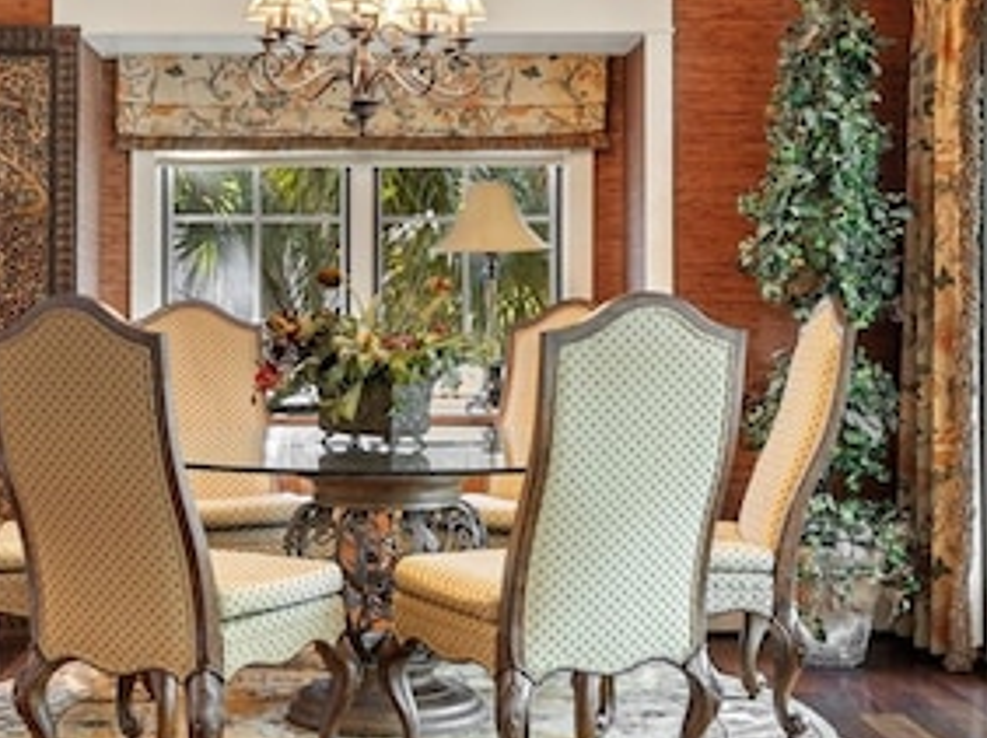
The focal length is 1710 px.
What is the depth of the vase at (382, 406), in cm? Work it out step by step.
Opposite edges: (320, 406), (430, 412)
Physical size ≈ 29.4 cm
Size in the image = sqrt((430 - 320)^2 + (412 - 406)^2) = 110 px
Distance = focal length * physical size / size in the image = 1710 * 29.4 / 110 = 457.0 cm
